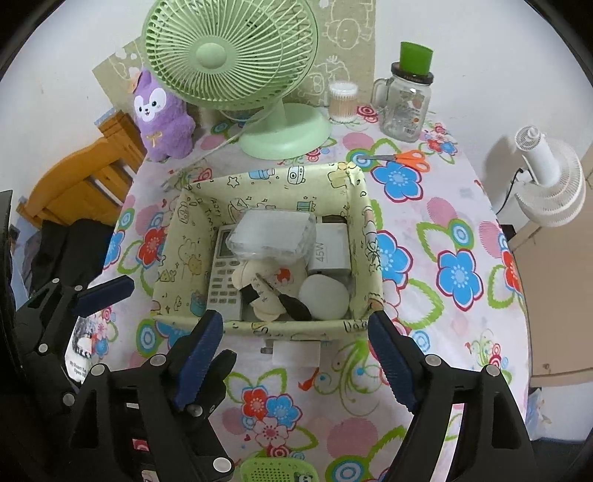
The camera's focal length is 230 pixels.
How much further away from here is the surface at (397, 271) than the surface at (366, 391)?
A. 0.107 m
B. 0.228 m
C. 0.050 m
C
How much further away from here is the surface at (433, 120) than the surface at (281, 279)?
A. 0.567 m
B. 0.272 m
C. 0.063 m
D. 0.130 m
D
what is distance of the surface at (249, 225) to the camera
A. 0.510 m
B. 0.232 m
B
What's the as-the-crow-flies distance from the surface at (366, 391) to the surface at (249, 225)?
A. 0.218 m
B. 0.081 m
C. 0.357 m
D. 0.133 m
A
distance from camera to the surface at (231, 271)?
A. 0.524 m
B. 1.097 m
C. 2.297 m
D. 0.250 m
D
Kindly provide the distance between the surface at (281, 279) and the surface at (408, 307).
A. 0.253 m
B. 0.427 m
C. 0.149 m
C
